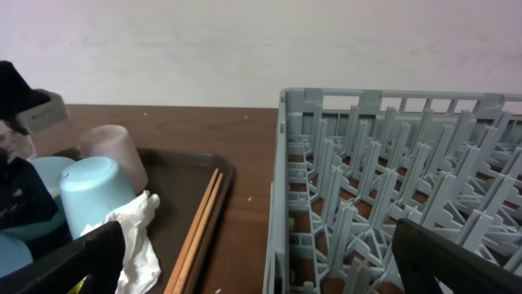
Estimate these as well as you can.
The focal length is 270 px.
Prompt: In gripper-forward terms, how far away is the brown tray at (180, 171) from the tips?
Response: 27.8 cm

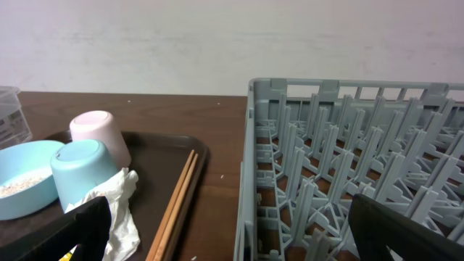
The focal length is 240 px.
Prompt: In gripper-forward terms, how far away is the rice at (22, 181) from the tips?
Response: 19.7 cm

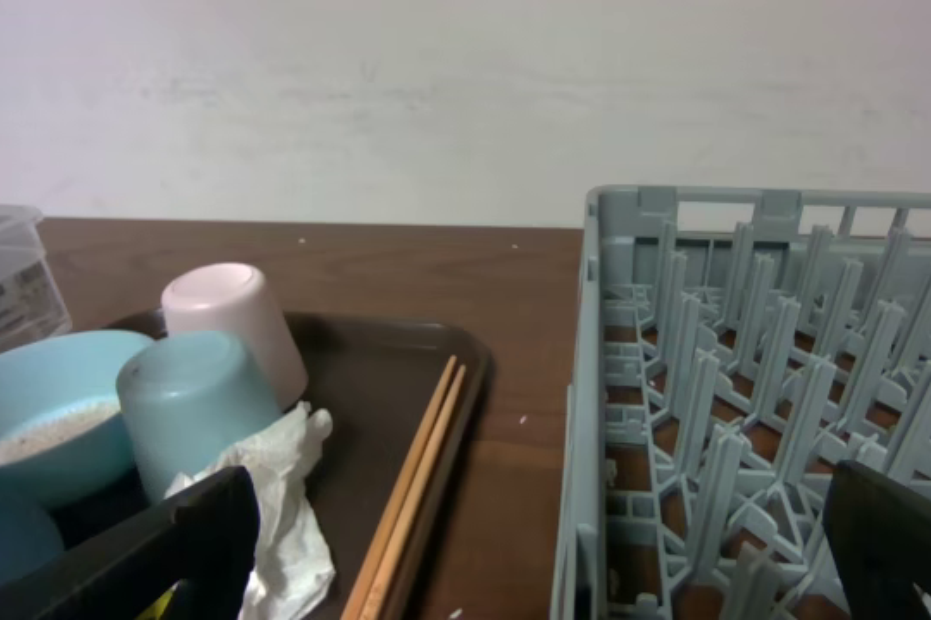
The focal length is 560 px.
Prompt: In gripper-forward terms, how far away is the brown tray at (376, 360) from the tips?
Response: 27.8 cm

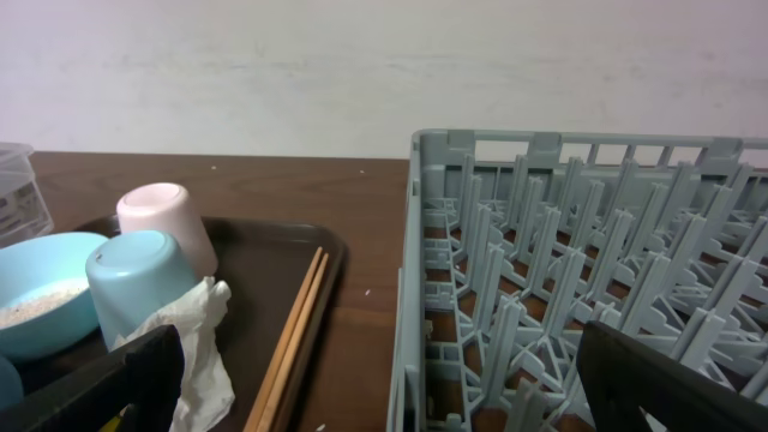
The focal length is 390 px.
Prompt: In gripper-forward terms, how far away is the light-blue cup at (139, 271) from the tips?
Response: 13.5 cm

